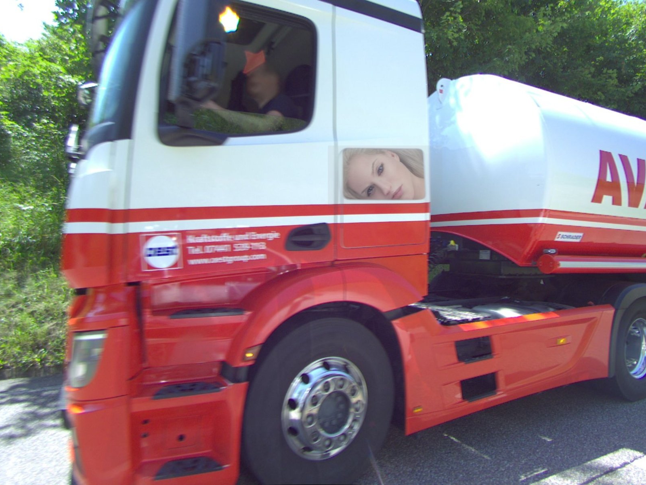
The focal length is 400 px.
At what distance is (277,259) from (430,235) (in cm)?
119

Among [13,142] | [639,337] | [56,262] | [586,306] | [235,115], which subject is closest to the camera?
[235,115]

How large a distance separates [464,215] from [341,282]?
1103 millimetres

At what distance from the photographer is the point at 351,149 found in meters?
2.56

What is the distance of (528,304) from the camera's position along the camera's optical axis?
158 inches

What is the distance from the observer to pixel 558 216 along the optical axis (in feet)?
12.8

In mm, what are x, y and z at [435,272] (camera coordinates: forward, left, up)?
(2781, -780, -200)

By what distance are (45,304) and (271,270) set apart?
459 cm

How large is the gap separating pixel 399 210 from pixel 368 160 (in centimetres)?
40

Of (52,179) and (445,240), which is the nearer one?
(445,240)

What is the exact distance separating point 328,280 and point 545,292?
2.85 m

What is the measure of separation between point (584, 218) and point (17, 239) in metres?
7.46

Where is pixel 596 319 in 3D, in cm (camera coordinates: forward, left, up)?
(377, -257, -70)

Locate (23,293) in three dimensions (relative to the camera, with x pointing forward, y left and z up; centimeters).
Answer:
(530, 405, -66)

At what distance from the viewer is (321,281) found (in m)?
2.69

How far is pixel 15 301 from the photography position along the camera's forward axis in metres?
5.17

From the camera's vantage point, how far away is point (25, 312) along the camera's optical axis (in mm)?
5103

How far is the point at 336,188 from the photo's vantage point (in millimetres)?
2496

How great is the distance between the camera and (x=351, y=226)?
256 centimetres

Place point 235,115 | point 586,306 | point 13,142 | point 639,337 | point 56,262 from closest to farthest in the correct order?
point 235,115 → point 586,306 → point 639,337 → point 56,262 → point 13,142

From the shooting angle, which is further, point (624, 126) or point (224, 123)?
point (624, 126)

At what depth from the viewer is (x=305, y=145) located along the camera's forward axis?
2.35 m

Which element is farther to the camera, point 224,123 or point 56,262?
point 56,262
